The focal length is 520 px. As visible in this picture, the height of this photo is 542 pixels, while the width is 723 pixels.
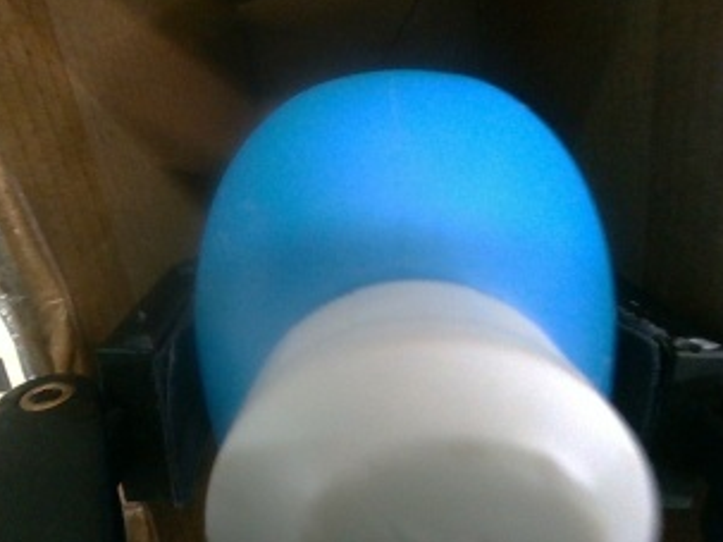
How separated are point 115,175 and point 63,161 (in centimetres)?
2.4

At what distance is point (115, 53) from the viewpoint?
8.2 cm

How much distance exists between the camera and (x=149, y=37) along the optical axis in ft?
0.308

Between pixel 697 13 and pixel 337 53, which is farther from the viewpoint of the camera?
pixel 337 53

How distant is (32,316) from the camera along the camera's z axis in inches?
2.33

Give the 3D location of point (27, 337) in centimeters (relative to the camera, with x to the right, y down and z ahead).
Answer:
(-4.0, 0.8, 5.9)

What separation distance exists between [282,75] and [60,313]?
167 millimetres

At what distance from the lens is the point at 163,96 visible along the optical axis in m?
0.098

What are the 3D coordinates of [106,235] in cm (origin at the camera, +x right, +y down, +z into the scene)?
(-3.9, -0.5, 7.6)

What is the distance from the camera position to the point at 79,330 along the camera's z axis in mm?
67

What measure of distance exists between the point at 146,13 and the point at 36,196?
46 millimetres

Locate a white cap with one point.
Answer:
(428,414)

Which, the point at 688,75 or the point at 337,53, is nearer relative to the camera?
the point at 688,75

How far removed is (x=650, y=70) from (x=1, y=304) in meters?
0.099

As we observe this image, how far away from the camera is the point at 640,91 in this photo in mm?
88

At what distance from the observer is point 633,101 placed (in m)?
0.090

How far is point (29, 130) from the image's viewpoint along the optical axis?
0.070m

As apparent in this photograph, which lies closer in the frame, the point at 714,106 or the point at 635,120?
the point at 714,106
